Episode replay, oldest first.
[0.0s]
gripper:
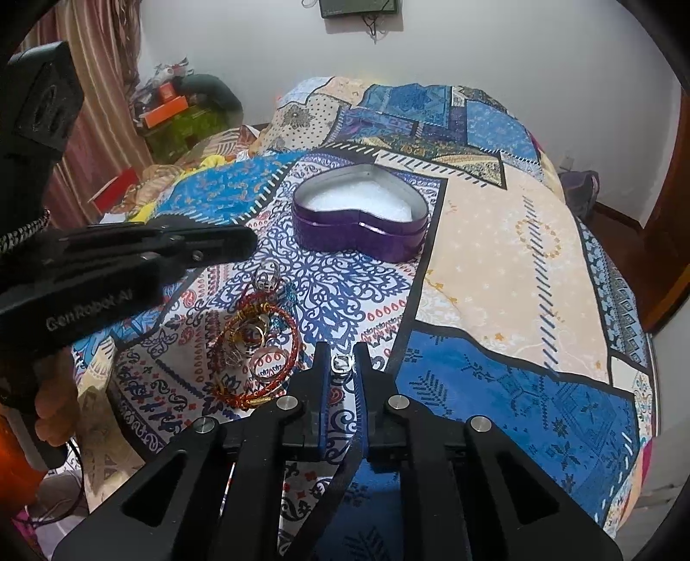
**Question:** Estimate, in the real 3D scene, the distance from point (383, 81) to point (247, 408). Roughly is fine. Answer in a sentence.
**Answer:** It's about 1572 mm.

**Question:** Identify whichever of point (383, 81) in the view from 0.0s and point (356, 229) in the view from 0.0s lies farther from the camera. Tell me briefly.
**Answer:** point (383, 81) in the view from 0.0s

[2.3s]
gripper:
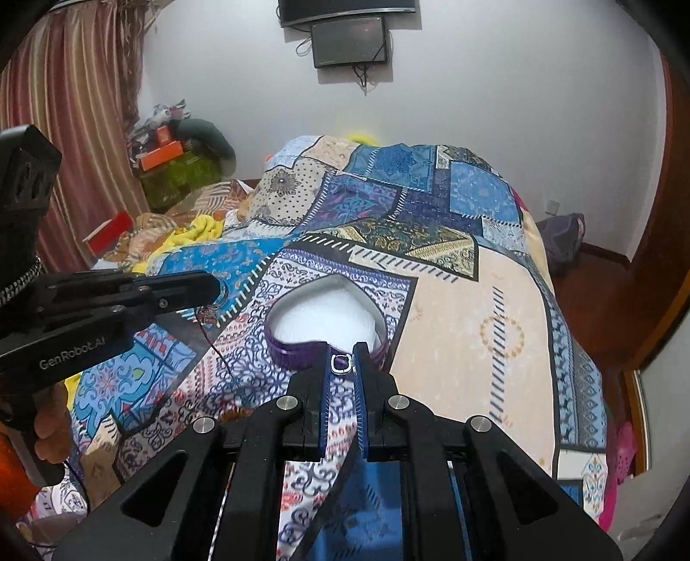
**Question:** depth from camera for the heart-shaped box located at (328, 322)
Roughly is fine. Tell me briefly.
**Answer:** Maybe 227 mm.

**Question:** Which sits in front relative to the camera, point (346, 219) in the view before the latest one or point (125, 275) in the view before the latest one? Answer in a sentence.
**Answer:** That's point (125, 275) in the view before the latest one.

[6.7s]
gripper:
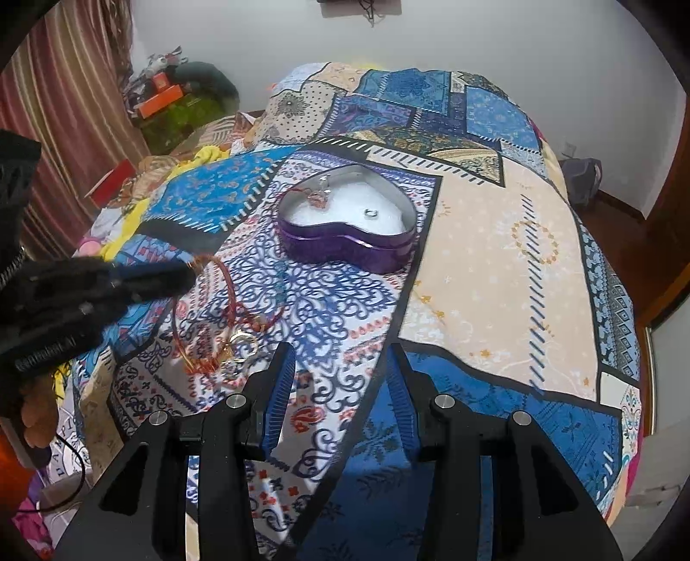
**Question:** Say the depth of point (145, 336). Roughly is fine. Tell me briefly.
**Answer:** Depth: 174 mm.

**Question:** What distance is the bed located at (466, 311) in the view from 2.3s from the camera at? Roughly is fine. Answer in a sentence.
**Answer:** The camera is 257 mm from the bed located at (466, 311) in the view from 2.3s.

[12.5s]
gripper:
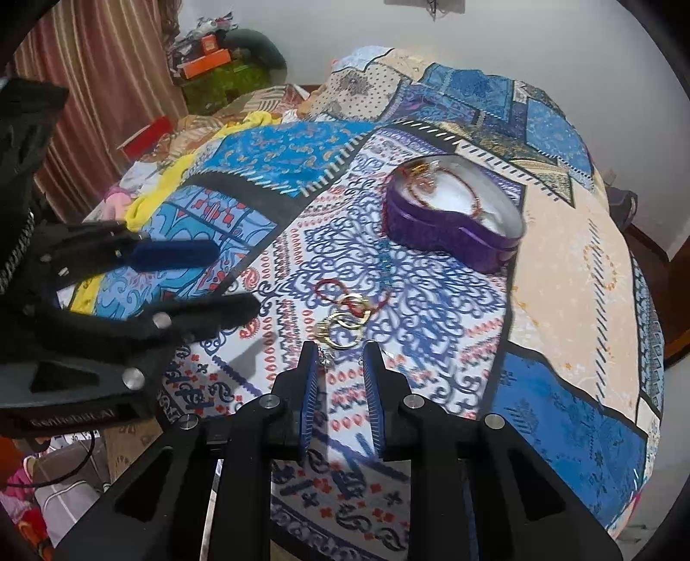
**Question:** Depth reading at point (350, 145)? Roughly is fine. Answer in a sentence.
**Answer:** The depth is 245 mm.

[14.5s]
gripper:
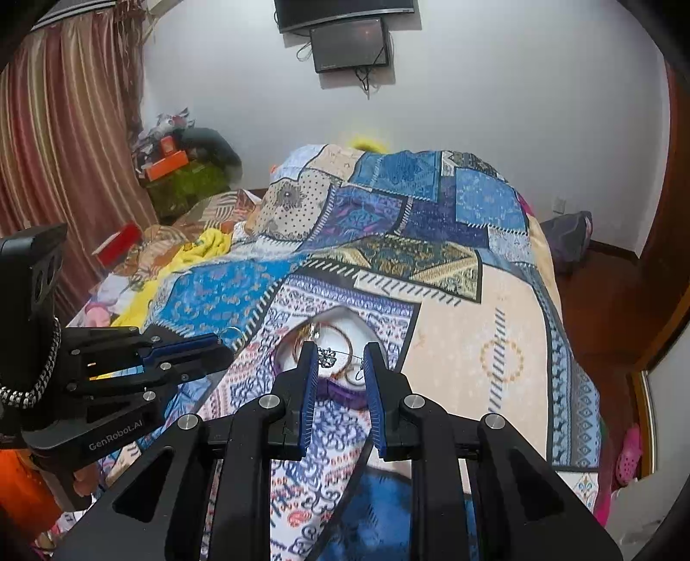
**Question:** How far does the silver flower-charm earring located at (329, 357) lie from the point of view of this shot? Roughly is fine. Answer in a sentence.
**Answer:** It's roughly 234 mm from the lens.

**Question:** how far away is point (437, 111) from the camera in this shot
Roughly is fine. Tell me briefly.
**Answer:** Approximately 1098 mm.

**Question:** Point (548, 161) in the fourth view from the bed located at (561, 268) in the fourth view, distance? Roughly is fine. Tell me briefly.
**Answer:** Roughly 201 mm in a straight line.

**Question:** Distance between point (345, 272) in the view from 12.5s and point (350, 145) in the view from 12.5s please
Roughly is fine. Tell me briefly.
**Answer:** Around 158 mm.

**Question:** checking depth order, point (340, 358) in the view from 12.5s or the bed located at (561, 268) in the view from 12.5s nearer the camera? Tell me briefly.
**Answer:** Point (340, 358) in the view from 12.5s.

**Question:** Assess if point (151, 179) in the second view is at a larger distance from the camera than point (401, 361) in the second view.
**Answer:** Yes

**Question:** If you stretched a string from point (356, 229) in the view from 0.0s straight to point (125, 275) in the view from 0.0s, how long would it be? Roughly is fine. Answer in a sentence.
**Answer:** I'd say 144 mm.

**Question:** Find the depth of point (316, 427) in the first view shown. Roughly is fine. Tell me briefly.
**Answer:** Approximately 71 mm.

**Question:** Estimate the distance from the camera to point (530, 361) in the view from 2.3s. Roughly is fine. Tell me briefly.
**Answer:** Roughly 201 mm from the viewpoint.

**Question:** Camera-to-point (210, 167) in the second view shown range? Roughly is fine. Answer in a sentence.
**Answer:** I'd estimate 1572 mm.

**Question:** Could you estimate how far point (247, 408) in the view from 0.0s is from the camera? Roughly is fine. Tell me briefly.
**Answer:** 117 mm.

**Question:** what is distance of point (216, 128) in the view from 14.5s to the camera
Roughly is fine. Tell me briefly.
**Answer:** Close to 1516 mm.

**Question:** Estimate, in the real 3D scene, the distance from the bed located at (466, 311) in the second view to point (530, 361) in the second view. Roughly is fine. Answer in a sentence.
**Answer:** They're about 90 mm apart.

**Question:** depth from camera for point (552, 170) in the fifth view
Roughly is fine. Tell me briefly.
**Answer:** Around 1027 mm.

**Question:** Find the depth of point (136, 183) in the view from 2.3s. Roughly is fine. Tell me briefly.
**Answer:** 1396 mm from the camera.

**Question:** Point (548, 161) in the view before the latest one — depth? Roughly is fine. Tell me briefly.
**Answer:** Close to 245 mm.

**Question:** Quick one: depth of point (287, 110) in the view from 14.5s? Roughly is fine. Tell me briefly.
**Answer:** Around 1331 mm.

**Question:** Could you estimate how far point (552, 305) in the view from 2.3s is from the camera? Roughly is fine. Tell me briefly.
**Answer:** 242 mm.

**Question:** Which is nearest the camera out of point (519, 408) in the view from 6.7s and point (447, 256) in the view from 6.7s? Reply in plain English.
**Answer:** Point (519, 408) in the view from 6.7s, by the look of it.

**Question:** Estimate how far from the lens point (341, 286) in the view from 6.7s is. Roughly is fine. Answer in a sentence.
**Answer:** Its depth is about 177 mm.

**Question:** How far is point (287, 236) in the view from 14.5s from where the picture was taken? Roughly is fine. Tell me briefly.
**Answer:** About 614 mm.

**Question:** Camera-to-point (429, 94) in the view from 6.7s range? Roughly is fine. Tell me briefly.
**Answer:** Depth: 550 mm.

